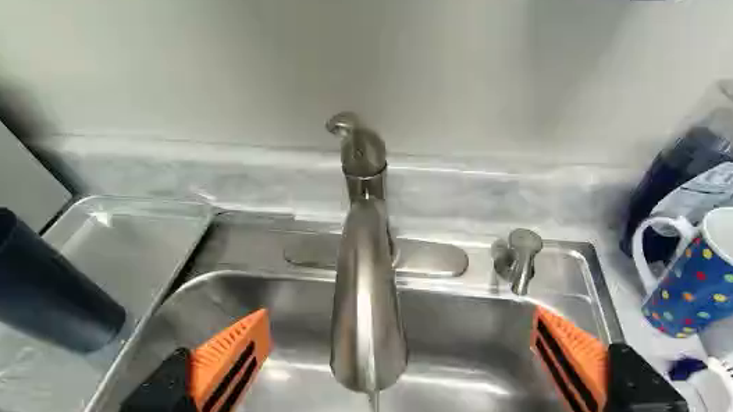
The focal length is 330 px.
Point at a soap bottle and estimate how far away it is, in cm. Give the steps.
Position in the image: (697, 177)
Edge pixels: (670, 142), (732, 195)
Apparent size = sqrt((732 - 670)**2 + (195 - 142)**2) = 82 px
Real size ~ 8.1 cm
Distance from the camera = focal length * real size / apparent size = 330 * 8.1 / 82 = 32.6 cm
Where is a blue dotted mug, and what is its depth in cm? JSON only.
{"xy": [723, 276], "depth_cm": 29.9}
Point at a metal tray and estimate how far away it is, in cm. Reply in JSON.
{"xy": [149, 220], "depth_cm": 51.7}
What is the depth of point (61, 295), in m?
0.33
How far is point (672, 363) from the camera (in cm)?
37.0
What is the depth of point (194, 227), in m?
0.50
